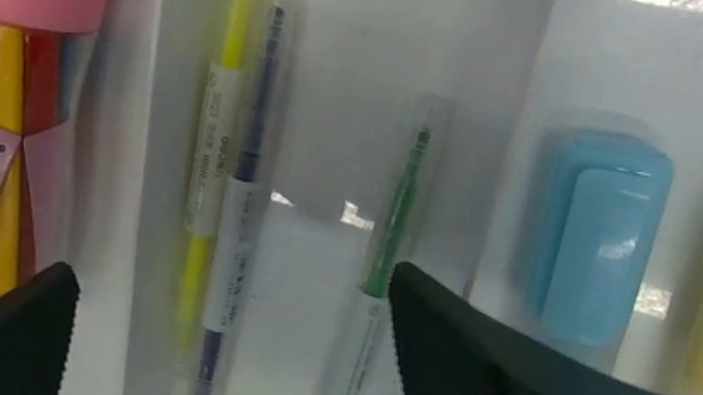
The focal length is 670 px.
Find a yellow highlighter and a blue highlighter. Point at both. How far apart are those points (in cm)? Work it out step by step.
Yellow highlighter: pixel (4, 43), depth ≈ 15.6 cm
Blue highlighter: pixel (610, 179), depth ≈ 13.8 cm
Gap in the image plane ≈ 13.8 cm
Depth gap = 15.6 - 13.8 = 1.8 cm
Straight-line distance = sqrt(gap in the image plane^2 + depth gap^2) = sqrt(13.8^2 + 1.8^2) = 13.9 cm
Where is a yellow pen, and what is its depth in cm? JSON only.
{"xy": [223, 80], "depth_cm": 17.5}
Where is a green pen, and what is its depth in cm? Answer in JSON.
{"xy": [363, 329], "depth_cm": 18.6}
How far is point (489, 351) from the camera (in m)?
0.094
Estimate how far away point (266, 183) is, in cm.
18.4
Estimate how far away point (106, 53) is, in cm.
19.0
